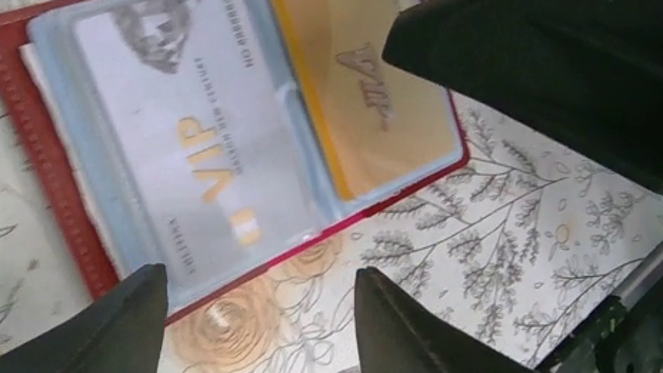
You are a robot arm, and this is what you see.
For a narrow frame that holds only half the photo, right or left, which half should go in so the pale VIP card located at column 172, row 50 is excluded? right
If you kept only the pixel columns with index below width / 2, would the pale VIP card located at column 172, row 50 still be visible? yes
